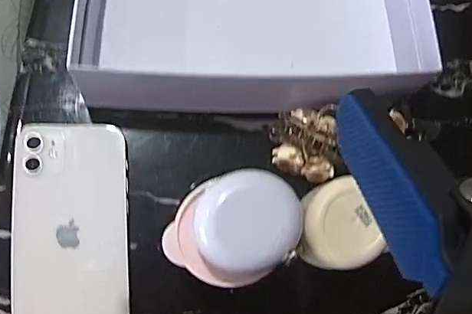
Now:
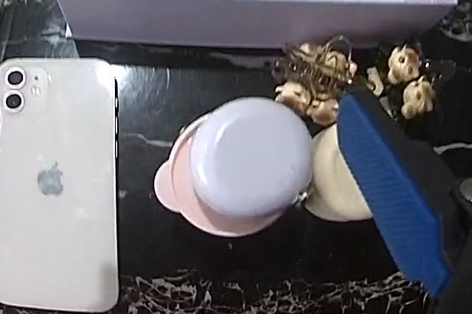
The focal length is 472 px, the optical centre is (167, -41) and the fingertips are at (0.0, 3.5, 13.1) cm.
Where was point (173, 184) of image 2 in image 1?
[179, 243]
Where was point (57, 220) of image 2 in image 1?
[73, 270]
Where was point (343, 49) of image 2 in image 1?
[334, 116]
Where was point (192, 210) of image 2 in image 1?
[196, 264]
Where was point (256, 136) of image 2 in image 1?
[251, 204]
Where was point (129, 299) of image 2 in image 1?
out of view
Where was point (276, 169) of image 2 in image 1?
[269, 232]
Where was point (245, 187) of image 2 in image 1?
[242, 247]
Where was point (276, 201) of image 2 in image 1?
[268, 259]
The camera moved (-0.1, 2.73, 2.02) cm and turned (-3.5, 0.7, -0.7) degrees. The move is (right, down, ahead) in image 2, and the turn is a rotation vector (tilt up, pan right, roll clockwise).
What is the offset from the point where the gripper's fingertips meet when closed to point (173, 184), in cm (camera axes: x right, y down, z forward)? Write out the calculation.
Same point in image 1: (179, 243)
Lens distortion: too large to triangulate
Depth ≈ 18.0 cm
Right of the camera ≈ 0.2 cm
Down from the camera ≈ 9.4 cm
From the fingertips = (right, down, depth) - fingertips = (0.2, 9.4, 18.0) - (0.0, 3.5, 13.1) = (0.2, 5.9, 4.9) cm
Is that point where the fingertips would close? no
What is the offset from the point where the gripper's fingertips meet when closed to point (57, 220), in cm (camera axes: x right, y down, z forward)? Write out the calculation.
Same point in image 1: (73, 270)
Lens distortion: too large to triangulate
Depth ≈ 20.8 cm
Right of the camera ≈ -5.6 cm
Down from the camera ≈ 13.2 cm
From the fingertips = (right, down, depth) - fingertips = (-5.6, 13.2, 20.8) - (0.0, 3.5, 13.1) = (-5.6, 9.7, 7.7) cm
Is that point where the fingertips would close? no
